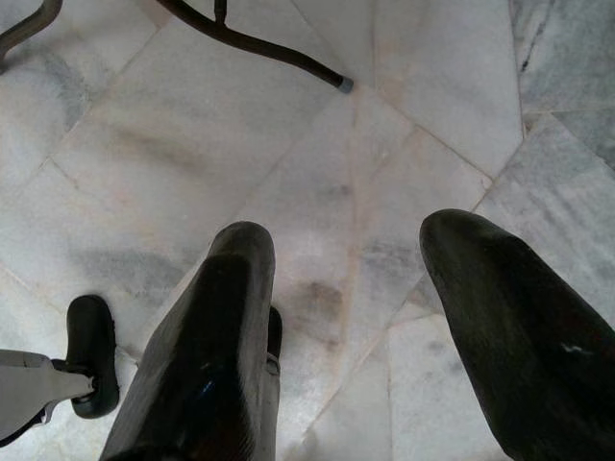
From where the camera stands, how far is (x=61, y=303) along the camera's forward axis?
64.1 cm

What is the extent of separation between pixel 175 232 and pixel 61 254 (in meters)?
0.193

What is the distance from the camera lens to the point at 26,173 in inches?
25.99

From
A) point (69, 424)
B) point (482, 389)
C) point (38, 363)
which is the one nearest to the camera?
point (482, 389)

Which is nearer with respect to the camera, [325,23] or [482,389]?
[482,389]

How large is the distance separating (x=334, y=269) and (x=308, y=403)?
0.225 meters

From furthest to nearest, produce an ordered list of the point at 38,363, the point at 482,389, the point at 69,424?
the point at 69,424
the point at 38,363
the point at 482,389

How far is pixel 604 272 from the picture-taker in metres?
0.667

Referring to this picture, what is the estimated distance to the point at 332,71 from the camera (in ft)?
2.079

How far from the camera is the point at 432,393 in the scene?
2.099ft

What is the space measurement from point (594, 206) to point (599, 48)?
0.947 ft

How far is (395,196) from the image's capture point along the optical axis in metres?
0.663

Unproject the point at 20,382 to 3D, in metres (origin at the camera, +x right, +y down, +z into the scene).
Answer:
(-0.315, 0.170, 0.427)

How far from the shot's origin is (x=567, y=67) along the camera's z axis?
694 millimetres

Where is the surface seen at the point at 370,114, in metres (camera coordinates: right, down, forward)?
(0.110, -0.197, 0.674)

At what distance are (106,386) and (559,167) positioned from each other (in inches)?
33.18

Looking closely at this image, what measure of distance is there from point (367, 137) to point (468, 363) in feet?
2.040

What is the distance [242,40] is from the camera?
0.549 m

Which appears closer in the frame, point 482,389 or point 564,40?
point 482,389

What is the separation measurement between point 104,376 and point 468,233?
67.5 centimetres

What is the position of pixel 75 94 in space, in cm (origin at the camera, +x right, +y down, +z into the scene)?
(-40.3, -23.3, 67.3)

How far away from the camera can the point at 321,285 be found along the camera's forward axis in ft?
2.135
